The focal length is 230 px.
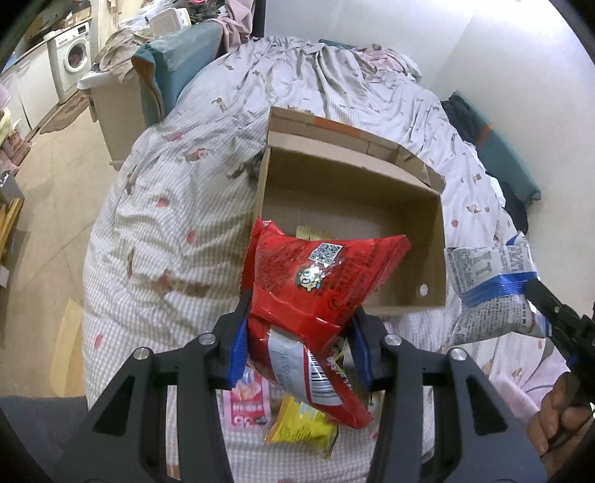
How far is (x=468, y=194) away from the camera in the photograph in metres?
0.592

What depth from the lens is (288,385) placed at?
0.080 metres

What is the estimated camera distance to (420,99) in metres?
0.924

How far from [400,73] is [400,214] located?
1252 mm

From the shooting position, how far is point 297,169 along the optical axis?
295 mm

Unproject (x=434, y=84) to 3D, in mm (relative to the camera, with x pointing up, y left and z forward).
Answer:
(1229, -1077, 1282)

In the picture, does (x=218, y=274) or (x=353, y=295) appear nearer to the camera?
(x=353, y=295)

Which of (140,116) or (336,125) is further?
(140,116)

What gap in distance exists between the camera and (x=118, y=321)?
0.720 feet

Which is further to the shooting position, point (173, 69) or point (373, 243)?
point (173, 69)

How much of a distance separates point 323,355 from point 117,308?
0.297 meters

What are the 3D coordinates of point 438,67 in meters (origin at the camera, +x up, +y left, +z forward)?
(1.321, -1.079, 1.142)

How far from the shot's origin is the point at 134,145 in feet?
1.178

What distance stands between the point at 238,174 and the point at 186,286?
0.220 meters

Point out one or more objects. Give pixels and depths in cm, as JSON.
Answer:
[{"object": "red bag", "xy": [316, 282], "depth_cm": 9.0}, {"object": "pink packet", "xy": [247, 403], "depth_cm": 22.5}, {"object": "bed", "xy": [160, 208], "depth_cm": 32.1}, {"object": "yellow packet", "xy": [301, 427], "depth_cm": 19.0}, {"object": "box", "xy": [357, 186], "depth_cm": 33.1}]

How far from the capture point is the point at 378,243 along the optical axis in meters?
0.089

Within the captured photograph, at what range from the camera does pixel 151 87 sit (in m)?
0.311

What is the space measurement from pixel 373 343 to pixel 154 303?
28.0 cm
